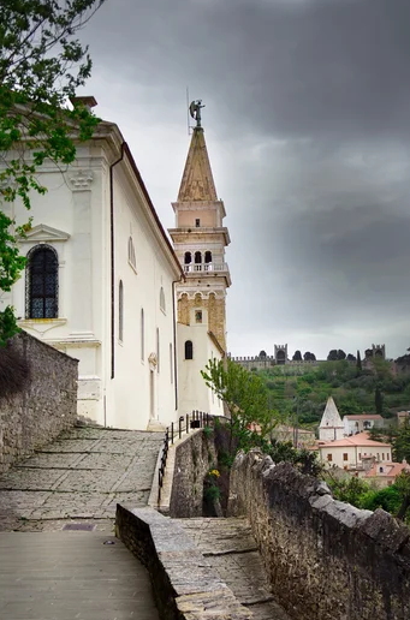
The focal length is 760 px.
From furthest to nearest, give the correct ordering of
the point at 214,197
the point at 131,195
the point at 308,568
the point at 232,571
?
the point at 214,197
the point at 131,195
the point at 232,571
the point at 308,568

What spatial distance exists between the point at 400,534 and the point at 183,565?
1598 millimetres

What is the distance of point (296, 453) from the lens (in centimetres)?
4547

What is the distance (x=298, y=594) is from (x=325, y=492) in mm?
1235

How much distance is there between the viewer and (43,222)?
23910 mm

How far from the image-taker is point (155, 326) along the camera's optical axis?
113ft

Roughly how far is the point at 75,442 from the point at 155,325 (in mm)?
16111

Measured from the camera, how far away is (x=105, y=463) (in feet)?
52.9

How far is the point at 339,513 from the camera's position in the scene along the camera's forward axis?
6.43 metres

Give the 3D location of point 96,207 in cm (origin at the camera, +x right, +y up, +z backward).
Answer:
(-336, 319, -2364)

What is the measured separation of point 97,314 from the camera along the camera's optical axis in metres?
23.0

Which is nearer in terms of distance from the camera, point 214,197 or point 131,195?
point 131,195

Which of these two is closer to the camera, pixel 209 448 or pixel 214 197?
pixel 209 448

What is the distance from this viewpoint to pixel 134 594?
6.66 meters

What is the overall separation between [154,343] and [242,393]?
5520 millimetres

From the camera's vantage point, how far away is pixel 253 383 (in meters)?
37.2

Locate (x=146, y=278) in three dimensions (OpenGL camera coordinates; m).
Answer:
(-2.47, 1.34, -31.94)

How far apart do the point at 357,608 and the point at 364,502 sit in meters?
47.2

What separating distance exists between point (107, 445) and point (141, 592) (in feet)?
38.4

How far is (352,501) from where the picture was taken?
42003mm

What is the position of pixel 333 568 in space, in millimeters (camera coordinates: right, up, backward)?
(1101, -2218, -6466)

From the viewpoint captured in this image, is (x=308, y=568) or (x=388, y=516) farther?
(x=308, y=568)

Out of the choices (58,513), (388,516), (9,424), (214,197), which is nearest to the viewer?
(388,516)
